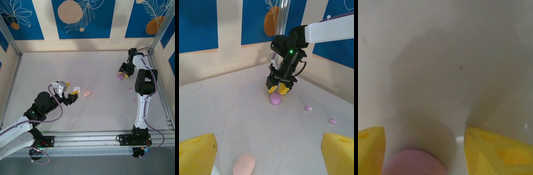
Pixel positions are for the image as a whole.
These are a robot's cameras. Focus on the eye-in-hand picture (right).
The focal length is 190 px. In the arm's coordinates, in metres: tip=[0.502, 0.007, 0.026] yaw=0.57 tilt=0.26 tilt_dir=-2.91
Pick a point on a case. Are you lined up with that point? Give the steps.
Case: at (416, 168)
Spot straight below the gripper: (427, 128)
Offset right in the picture ≈ -0.002 m
Offset up in the picture ≈ -0.014 m
Picture right, in the arm's axes = (cos(yaw), sin(yaw)) = (cos(0.57), sin(0.57)) = (0.842, 0.540)
Picture up, in the arm's axes = (-sin(yaw), cos(yaw)) = (-0.540, 0.842)
Move = offset right × picture right + offset up × picture up = -0.002 × (0.842, 0.540) + (-0.014) × (-0.540, 0.842) = (0.006, -0.013) m
Target = tip + move = (0.502, 0.007) + (0.006, -0.013) = (0.508, -0.006) m
Distance to move = √(0.006² + (-0.013)²) = 0.014 m
Lined up (within 0.02 m)? 0.014 < 0.02, so yes
